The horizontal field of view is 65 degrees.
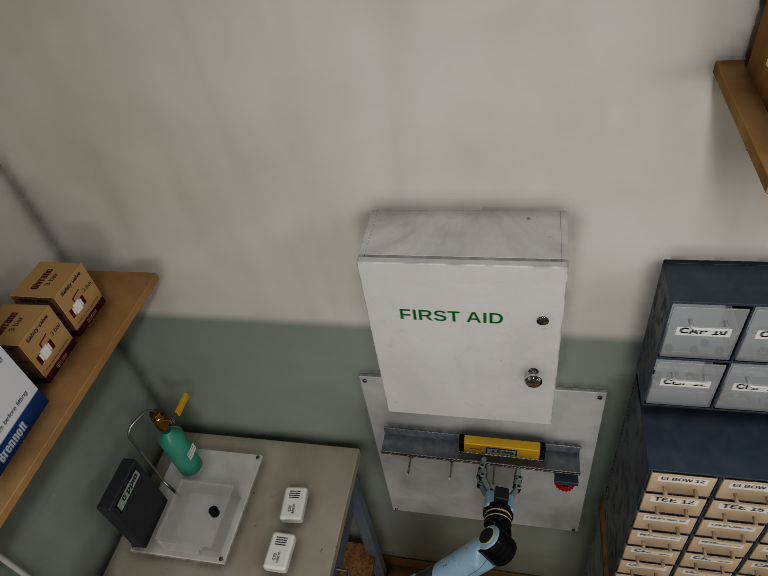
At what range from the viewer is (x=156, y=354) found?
5.422 ft

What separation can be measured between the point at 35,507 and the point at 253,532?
534 mm

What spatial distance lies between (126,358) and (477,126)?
120.2 cm

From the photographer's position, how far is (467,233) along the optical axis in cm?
106.9

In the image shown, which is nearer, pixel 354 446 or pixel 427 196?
pixel 427 196

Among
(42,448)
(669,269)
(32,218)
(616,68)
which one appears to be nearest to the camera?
(616,68)

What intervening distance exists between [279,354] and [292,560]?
0.535m

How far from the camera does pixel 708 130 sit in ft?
3.046

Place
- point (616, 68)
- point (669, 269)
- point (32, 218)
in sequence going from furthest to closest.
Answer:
point (32, 218) > point (669, 269) > point (616, 68)

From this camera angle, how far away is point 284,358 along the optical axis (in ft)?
5.106

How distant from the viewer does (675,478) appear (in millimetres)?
1174

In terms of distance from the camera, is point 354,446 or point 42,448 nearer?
point 42,448

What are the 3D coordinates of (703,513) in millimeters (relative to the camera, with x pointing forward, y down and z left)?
(1251, 469, -664)

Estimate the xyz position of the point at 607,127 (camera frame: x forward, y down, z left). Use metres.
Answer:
(0.955, -0.255, -0.354)

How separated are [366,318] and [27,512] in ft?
2.881

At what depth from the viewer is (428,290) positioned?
42.14 inches

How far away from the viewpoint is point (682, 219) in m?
1.048

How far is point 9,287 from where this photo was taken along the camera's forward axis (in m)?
1.285

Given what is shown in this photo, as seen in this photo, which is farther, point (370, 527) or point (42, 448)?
point (370, 527)

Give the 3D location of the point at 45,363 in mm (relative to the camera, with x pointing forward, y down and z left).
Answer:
(1117, 140, 628)

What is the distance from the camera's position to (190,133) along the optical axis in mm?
1110

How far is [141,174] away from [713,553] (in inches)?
58.63

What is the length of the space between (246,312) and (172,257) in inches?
8.46
